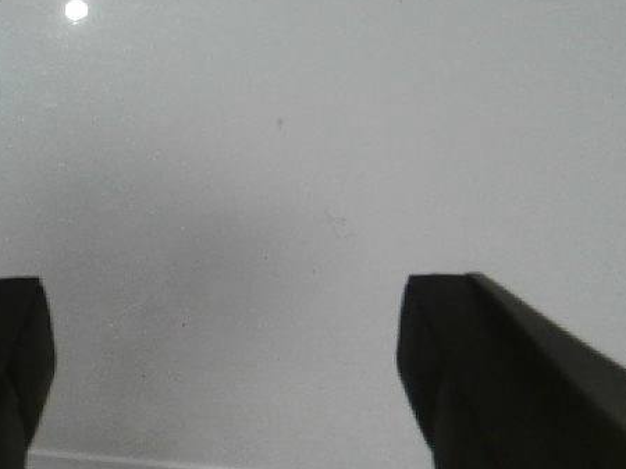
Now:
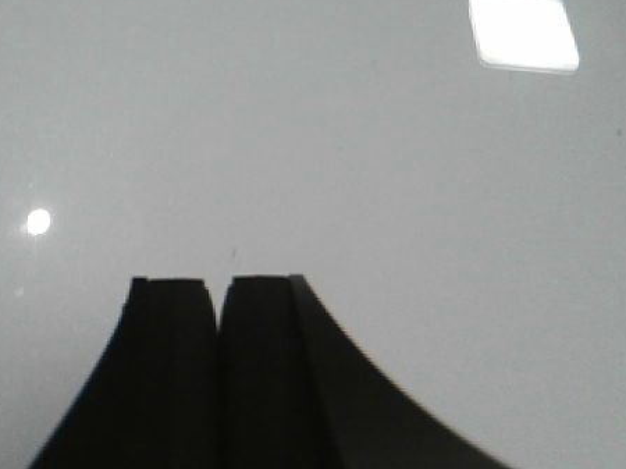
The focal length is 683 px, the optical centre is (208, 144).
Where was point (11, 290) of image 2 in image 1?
[50, 163]
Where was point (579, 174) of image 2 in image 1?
out of view
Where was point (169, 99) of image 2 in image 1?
out of view
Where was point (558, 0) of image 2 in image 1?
out of view
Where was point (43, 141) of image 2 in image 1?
out of view
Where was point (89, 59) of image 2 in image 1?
out of view
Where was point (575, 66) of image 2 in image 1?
out of view
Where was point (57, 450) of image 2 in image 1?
on the gripper
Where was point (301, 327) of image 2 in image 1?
on the gripper
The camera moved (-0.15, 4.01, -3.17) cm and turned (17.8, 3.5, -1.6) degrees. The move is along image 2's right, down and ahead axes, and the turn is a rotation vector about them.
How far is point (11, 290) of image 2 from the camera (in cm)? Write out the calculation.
Match in image 1: (50, 163)
Lens distortion: small
Without the rotation = (50, 163) rotated by (-17.8, -3.5, 1.6) degrees = (-9, 381)
Disparity in y = 381 - 290 = 91 px
Pixels from centre = 381 - 144 = 237 px
Depth = (focal length × move down - pixels from centre × move ahead) / disparity = (683 × 4.01 - 237 × (-3.17)) / 91 = (2738.83 - (-751.29)) / 91 = 3490.12 / 91 = 38.4 cm
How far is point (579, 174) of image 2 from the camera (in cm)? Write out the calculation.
Match in image 1: out of view, so can't triangulate
Depth ≈ 44.6 cm
